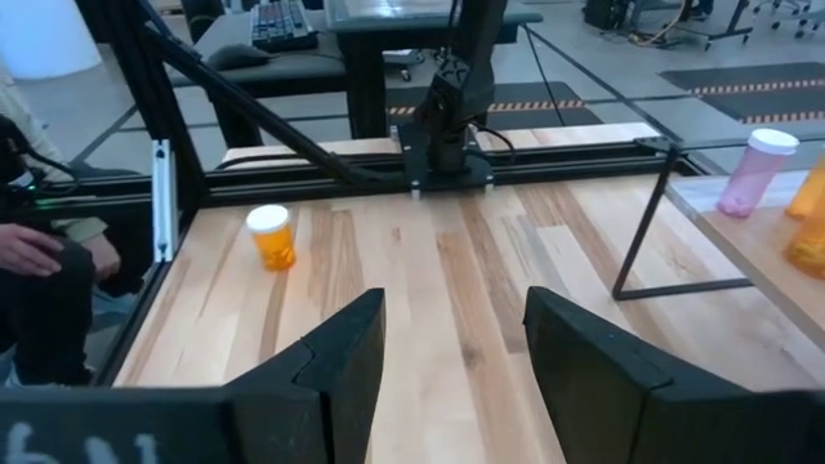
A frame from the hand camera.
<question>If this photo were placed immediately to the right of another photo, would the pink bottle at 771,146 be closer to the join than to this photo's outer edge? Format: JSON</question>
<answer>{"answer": "no"}</answer>
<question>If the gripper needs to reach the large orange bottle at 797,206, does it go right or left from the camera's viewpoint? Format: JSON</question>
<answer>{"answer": "right"}</answer>
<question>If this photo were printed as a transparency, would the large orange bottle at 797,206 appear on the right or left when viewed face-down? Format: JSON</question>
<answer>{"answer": "left"}</answer>
